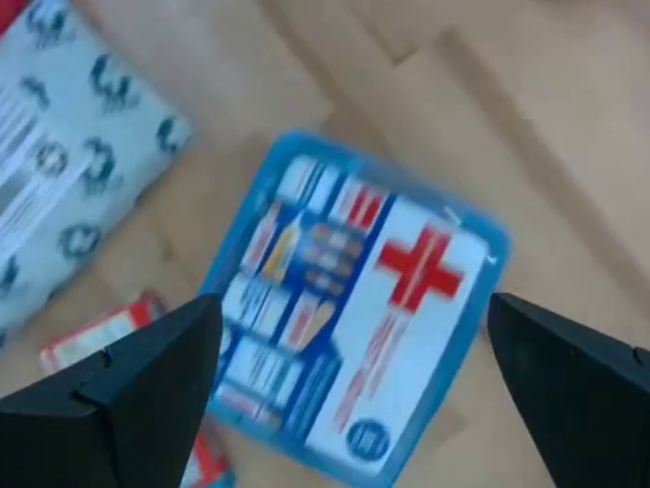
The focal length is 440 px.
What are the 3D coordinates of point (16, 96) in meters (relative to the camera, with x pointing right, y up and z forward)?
(-0.169, 0.081, 0.240)

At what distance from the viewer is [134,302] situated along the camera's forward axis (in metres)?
0.27

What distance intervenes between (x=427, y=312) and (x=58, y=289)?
0.21 metres

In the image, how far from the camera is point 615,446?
0.07m

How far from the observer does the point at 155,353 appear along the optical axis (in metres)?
0.07

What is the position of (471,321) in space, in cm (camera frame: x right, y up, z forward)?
(7.4, -3.9, 22.2)

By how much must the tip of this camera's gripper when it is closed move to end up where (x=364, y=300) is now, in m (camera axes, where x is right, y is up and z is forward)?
(0.009, -0.010, 0.115)

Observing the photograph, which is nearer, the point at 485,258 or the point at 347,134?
the point at 485,258

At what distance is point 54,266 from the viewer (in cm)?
25.2

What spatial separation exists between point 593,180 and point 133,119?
0.26 meters

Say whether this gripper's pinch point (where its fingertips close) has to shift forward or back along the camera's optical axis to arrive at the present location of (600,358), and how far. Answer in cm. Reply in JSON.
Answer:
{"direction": "back", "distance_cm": 3.8}

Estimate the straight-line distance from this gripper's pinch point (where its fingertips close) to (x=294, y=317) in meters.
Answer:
0.12

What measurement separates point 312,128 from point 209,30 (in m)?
0.09

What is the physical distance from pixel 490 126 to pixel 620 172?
0.259ft

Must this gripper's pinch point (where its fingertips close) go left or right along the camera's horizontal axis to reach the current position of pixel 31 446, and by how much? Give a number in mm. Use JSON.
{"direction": "left", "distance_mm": 41}

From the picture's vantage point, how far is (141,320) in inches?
10.42

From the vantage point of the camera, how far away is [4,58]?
241mm

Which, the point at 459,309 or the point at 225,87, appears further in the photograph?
the point at 225,87

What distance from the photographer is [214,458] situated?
0.26m

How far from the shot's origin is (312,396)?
0.741 ft

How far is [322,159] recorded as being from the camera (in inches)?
8.93

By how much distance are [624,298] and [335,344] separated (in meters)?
0.17

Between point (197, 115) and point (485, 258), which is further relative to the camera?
point (197, 115)

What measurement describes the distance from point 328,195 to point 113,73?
136 mm

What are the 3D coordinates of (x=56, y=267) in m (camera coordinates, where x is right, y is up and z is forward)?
(-0.155, -0.014, 0.253)
